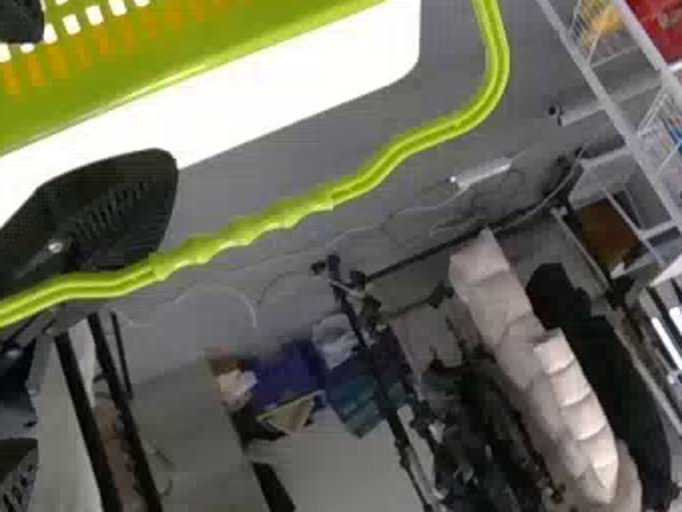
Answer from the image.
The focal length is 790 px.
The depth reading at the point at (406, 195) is 3.15 metres.
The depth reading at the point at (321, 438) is 4.96 metres.
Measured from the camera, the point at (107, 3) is 0.39 metres away.
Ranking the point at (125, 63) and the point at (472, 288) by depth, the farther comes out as the point at (472, 288).
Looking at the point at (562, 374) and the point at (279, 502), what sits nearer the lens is the point at (562, 374).
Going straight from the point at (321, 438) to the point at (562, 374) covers 2.26 metres.
